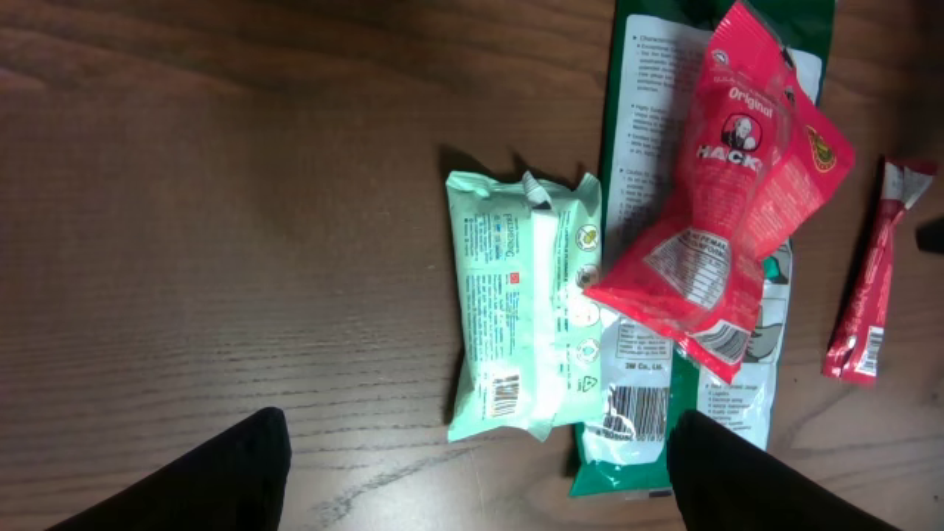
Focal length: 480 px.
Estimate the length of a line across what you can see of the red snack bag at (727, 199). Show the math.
Physical size ≈ 14.6 cm
Edge pixels: (655, 329), (796, 76)
Apparent size = √((796 - 655)² + (329 - 76)²) = 290 px
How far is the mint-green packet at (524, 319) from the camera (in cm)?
23.9
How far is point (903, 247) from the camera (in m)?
0.334
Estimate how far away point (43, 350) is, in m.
0.196
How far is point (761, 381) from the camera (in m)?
0.283
